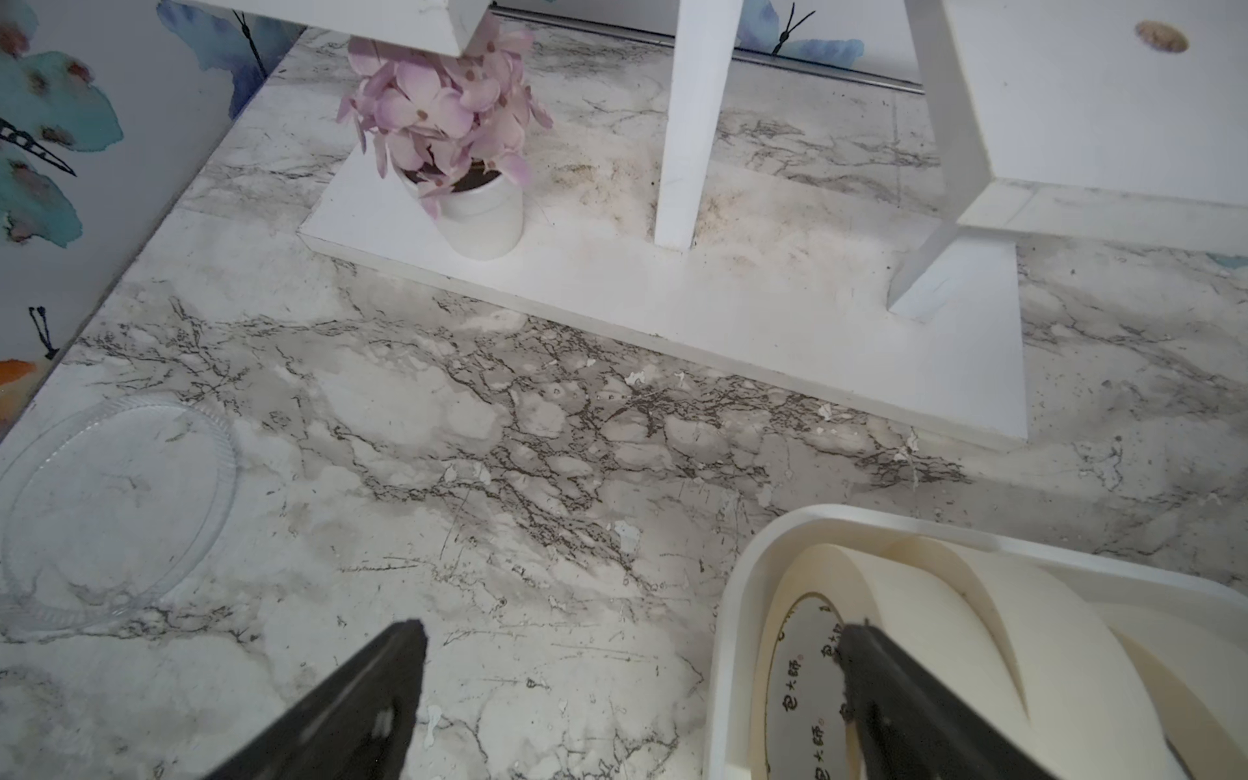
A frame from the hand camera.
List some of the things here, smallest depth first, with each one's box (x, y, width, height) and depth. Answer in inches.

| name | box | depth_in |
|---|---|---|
| cream tape roll | [885, 537, 290, 243] | 4.5 |
| cream tape roll | [749, 544, 283, 236] | 5.3 |
| white plastic bin | [703, 504, 545, 276] | 6.9 |
| pink potted flower | [338, 12, 214, 247] | 7.6 |
| white shelf stand | [300, 0, 728, 448] | 11.2 |

